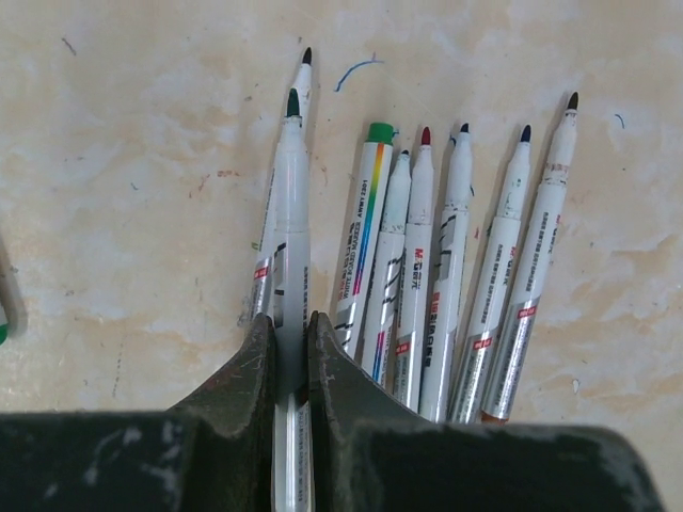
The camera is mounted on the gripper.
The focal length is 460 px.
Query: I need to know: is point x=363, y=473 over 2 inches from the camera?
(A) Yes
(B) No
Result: B
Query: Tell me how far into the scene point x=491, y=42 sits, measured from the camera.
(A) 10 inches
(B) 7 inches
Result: B
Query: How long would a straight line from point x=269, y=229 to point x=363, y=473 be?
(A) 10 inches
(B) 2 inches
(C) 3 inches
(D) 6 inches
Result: D
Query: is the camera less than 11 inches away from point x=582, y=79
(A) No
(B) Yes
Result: B
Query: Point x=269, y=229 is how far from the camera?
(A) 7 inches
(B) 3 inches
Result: A
